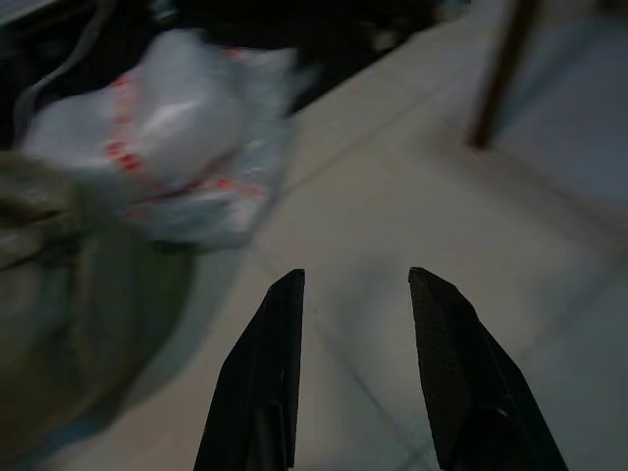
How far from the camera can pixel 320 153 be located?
35.95 inches

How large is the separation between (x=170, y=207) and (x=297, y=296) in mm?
768

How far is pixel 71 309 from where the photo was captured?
526 mm

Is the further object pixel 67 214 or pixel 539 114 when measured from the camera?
pixel 539 114

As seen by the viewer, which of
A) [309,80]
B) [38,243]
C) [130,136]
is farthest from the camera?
[309,80]

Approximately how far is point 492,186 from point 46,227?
800mm

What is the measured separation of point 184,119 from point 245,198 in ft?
0.670

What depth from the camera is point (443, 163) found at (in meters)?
0.869

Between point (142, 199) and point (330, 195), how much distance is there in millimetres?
382

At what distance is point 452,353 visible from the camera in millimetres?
78

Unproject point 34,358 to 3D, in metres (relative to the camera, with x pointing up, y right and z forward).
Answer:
(-0.164, -0.359, 0.505)

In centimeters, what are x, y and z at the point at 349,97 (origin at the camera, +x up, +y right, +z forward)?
(32.9, 8.7, 97.5)

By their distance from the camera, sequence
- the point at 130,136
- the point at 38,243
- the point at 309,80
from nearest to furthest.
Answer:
the point at 38,243
the point at 130,136
the point at 309,80

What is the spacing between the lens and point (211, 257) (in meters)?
0.854

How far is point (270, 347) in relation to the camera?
77mm

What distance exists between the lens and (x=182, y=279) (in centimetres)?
80.5

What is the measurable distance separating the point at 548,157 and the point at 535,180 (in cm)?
6.4

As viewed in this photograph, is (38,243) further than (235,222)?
No

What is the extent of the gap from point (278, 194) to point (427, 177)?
32.8 centimetres

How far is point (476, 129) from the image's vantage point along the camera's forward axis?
83.8 cm

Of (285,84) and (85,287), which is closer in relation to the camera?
(85,287)

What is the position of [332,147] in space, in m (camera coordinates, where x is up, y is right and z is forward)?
(0.192, 0.041, 0.916)

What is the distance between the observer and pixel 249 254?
840 mm
